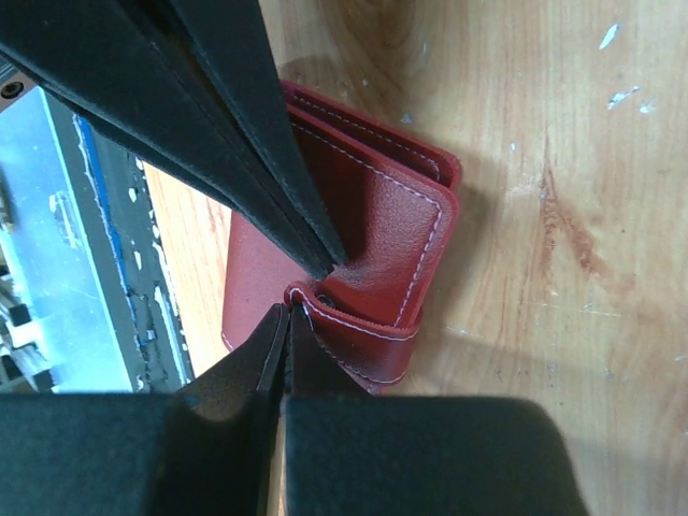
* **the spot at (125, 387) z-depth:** 15 inches
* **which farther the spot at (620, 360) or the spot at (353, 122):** the spot at (353, 122)
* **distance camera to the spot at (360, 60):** 5 inches
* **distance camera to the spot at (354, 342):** 5 inches
